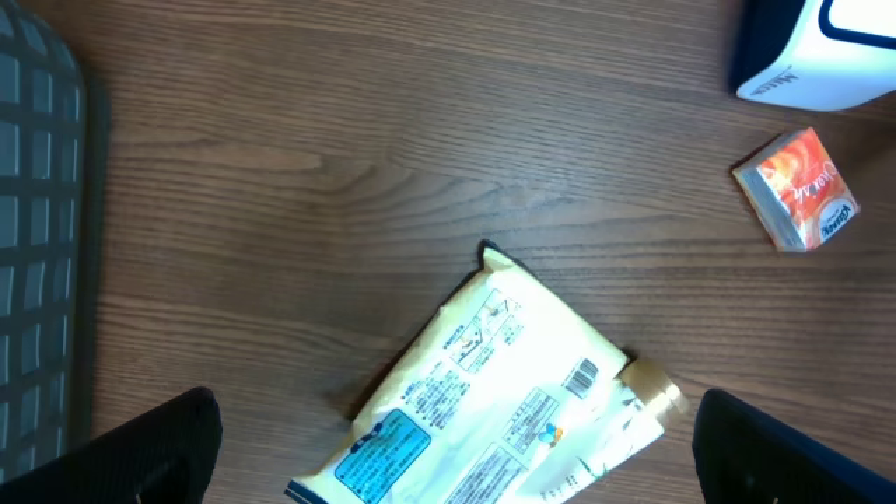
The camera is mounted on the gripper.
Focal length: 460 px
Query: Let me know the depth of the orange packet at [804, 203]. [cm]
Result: It's roughly 31.7 cm from the lens.
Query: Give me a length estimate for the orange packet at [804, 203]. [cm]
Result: Estimated 7.8 cm.
